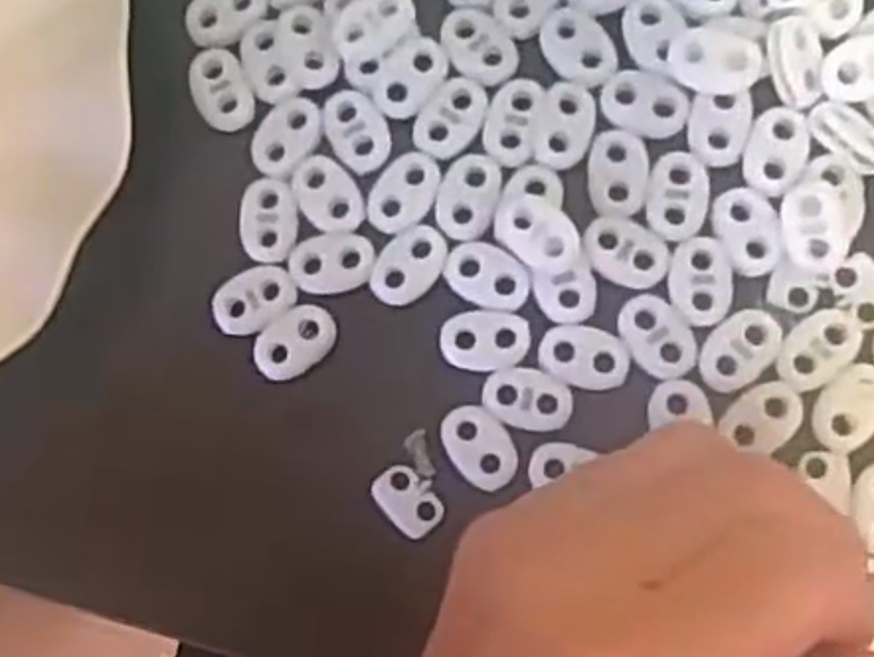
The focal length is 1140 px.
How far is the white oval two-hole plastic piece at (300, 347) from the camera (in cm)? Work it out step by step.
Endpoints: (258, 371), (330, 313)
Actual size ~ 2.4 cm
Size in the image = sqrt((330 - 258)**2 + (371 - 313)**2) = 92 px
Depth = focal length * actual size / size in the image = 1140 * 2.4 / 92 = 29.7 cm
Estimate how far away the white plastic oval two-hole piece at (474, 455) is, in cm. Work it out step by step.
Endpoints: (449, 412), (508, 484)
Actual size ~ 2.4 cm
Size in the image = sqrt((508 - 449)**2 + (484 - 412)**2) = 93 px
Depth = focal length * actual size / size in the image = 1140 * 2.4 / 93 = 29.4 cm
